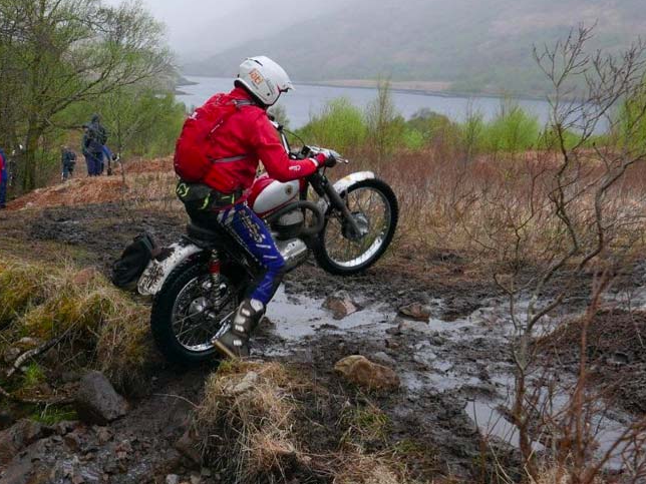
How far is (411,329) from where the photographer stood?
5.48 m

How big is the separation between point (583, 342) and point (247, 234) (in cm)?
276

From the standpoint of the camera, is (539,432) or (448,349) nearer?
(539,432)

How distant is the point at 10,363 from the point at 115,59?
788 inches

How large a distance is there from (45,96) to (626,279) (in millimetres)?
19756

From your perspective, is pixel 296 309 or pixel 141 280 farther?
pixel 296 309

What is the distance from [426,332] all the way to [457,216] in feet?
12.4

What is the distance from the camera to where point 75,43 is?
878 inches

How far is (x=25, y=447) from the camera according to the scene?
4358mm

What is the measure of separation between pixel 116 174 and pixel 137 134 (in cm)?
1281

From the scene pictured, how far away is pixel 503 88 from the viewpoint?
1083 inches

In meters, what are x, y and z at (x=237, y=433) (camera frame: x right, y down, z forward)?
(-0.50, 1.12, 3.87)

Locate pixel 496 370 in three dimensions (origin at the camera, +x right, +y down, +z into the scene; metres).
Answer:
(1.22, 0.91, 4.73)

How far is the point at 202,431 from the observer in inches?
157

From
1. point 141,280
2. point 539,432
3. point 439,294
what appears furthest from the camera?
point 439,294

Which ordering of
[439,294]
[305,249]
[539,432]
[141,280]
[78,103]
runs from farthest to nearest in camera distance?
1. [78,103]
2. [439,294]
3. [305,249]
4. [141,280]
5. [539,432]

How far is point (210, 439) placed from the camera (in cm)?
394

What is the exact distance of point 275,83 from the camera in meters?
4.55

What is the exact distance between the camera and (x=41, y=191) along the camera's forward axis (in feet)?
58.6

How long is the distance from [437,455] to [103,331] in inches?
109

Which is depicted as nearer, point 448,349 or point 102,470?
point 102,470

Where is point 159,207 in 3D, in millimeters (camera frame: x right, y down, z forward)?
(-2393, -501, 9744)

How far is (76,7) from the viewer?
2222cm
